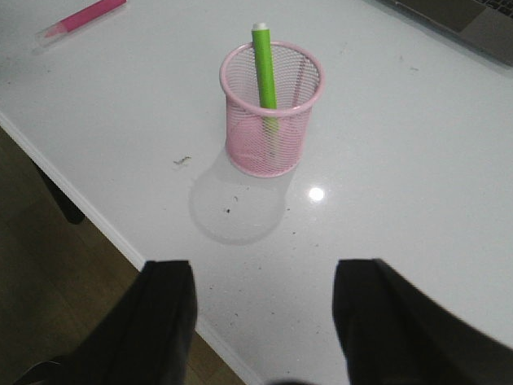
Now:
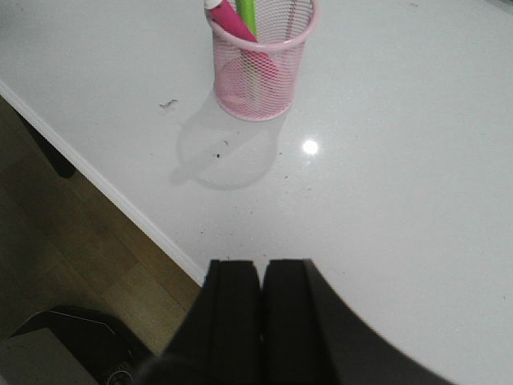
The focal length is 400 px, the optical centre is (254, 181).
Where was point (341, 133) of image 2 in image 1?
[347, 190]
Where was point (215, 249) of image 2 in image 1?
[223, 306]
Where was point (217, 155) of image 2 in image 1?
[228, 211]
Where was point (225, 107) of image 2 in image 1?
[236, 164]
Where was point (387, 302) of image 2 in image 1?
hidden
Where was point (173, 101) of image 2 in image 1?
[186, 158]
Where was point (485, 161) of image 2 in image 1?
[490, 220]
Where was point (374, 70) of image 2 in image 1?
[378, 130]
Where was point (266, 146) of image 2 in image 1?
[275, 201]
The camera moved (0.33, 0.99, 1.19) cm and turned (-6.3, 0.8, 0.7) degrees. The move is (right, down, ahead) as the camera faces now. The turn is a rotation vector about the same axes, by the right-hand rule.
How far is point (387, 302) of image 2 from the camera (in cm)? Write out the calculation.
In image 1: hidden, so can't triangulate
Depth by eye ~ 31.4 cm
